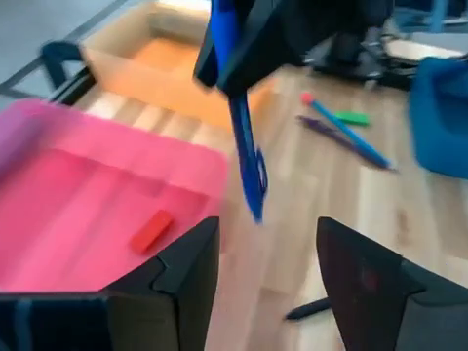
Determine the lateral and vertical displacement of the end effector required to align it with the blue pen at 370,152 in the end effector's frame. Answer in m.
0.156 m to the right and 0.056 m down.
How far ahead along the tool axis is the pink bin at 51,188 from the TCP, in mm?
About 230 mm.
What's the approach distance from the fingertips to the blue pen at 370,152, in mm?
About 311 mm.
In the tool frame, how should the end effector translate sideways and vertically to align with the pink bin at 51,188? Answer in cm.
22.9 cm to the left and 7.6 cm down.
